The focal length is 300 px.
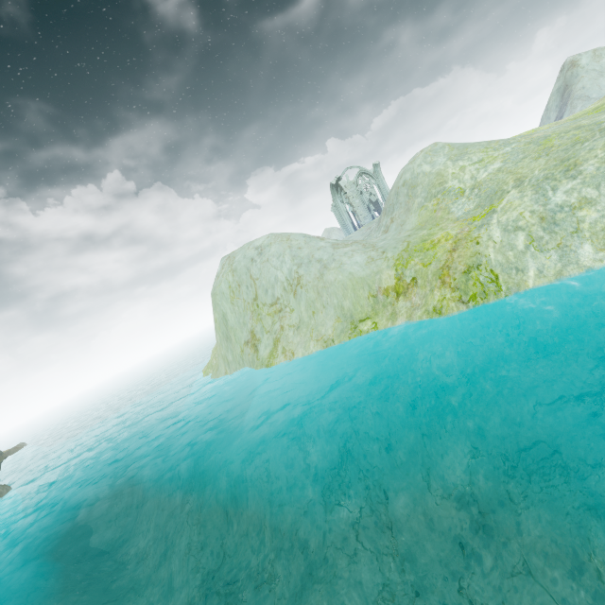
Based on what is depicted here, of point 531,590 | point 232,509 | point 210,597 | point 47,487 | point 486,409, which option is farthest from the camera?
point 47,487

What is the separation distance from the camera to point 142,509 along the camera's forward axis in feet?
67.3

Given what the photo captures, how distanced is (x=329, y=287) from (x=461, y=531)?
11.9 m

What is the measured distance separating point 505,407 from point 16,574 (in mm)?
25274

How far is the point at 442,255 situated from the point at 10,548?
100ft

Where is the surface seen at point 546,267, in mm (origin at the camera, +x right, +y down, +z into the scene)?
(8608, -1215, 10656)

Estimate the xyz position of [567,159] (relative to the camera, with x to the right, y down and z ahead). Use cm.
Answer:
(1038, -561, 1184)

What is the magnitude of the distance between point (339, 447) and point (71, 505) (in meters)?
24.6

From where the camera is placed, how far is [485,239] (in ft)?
40.7

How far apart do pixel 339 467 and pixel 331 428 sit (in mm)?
1515

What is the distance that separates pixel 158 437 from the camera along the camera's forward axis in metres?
25.0

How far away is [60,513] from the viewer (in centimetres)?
2275

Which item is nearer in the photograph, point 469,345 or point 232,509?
point 469,345

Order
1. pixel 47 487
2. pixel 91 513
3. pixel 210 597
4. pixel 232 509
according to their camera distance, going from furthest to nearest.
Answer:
pixel 47 487 → pixel 91 513 → pixel 232 509 → pixel 210 597

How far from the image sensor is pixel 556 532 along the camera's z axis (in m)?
7.42

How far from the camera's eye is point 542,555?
744 centimetres

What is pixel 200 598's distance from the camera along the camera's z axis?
12898 millimetres

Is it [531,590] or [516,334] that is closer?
[531,590]

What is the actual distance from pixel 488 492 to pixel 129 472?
1040 inches

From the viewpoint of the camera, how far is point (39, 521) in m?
21.7

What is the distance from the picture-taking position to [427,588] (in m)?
8.63

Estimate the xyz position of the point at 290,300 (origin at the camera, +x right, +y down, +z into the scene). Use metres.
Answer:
(-0.77, -0.15, 19.73)

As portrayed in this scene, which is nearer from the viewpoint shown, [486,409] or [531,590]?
[531,590]
